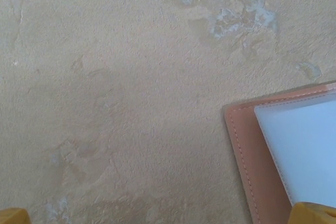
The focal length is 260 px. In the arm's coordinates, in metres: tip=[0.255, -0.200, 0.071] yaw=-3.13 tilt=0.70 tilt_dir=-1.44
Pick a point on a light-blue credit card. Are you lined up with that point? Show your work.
Light-blue credit card: pixel (325, 156)
Where the gripper would land if lowered straight down: (166, 204)
Error right in the picture: about 0.084 m
Error up in the picture: about 0.026 m
Picture right, in the arm's axes = (cos(yaw), sin(yaw)) = (cos(-3.13), sin(-3.13)) = (-1.000, -0.012)
Picture up, in the arm's axes = (-sin(yaw), cos(yaw)) = (0.012, -1.000)
Move = error right * picture right + error up * picture up = 0.084 * (-1.000, -0.012) + 0.026 * (0.012, -1.000) = (-0.084, -0.027) m
Target = tip + move = (0.255, -0.200) + (-0.084, -0.027) = (0.171, -0.227) m
Length of the move = sqrt((-0.084)^2 + (-0.027)^2) = 0.088 m
Lined up (within 0.02 m)? 0.088 >= 0.02, so no
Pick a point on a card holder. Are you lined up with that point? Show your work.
Card holder: pixel (248, 163)
Where the gripper would land if lowered straight down: (166, 204)
Error right in the picture: about 0.046 m
Error up in the picture: about 0.023 m
Picture right, in the arm's axes = (cos(yaw), sin(yaw)) = (cos(-3.13), sin(-3.13)) = (-1.000, -0.012)
Picture up, in the arm's axes = (-sin(yaw), cos(yaw)) = (0.012, -1.000)
Move = error right * picture right + error up * picture up = 0.046 * (-1.000, -0.012) + 0.023 * (0.012, -1.000) = (-0.046, -0.024) m
Target = tip + move = (0.255, -0.200) + (-0.046, -0.024) = (0.209, -0.224) m
Length of the move = sqrt((-0.046)^2 + (-0.024)^2) = 0.052 m
Lined up (within 0.02 m)? 0.052 >= 0.02, so no
